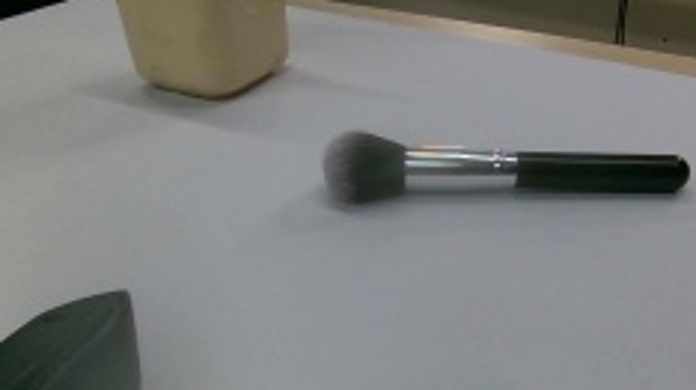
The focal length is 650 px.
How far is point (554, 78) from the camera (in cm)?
41.0
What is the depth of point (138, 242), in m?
0.275
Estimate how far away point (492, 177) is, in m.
0.311
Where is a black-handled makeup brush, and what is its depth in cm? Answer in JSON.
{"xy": [367, 162], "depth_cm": 28.6}
